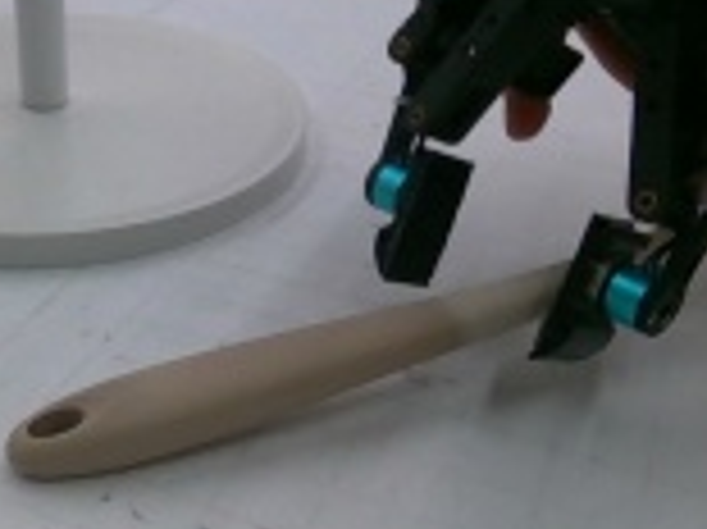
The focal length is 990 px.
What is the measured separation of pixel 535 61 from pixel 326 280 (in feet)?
0.304

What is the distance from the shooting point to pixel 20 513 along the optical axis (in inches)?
8.87

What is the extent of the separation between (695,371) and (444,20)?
0.126m

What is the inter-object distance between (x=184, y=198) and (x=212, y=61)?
0.122 meters

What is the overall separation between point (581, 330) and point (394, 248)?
0.198 feet

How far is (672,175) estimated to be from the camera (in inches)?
9.77

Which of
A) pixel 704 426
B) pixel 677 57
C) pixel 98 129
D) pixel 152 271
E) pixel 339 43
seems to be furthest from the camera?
pixel 339 43

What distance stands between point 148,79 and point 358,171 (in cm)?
10.2

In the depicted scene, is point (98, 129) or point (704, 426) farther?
point (98, 129)

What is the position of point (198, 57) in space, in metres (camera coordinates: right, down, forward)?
(-0.071, -0.094, 0.442)

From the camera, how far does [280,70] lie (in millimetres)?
437

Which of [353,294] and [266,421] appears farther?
[353,294]

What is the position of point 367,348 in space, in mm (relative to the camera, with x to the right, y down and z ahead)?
(3, 22, 262)

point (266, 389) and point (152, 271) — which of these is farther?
point (152, 271)

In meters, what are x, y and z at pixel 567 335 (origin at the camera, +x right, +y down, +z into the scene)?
(0.054, 0.018, 0.265)

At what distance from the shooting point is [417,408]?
27.4cm

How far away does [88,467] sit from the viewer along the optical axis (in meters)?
0.235

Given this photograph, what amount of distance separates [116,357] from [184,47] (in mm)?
212

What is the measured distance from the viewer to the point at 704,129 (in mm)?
249

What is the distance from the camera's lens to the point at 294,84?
1.398ft

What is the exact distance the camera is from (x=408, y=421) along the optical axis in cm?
27.0

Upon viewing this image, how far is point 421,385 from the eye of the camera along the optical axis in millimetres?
283

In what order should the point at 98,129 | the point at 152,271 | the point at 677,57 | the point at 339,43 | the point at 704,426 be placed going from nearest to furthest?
the point at 677,57, the point at 704,426, the point at 152,271, the point at 98,129, the point at 339,43
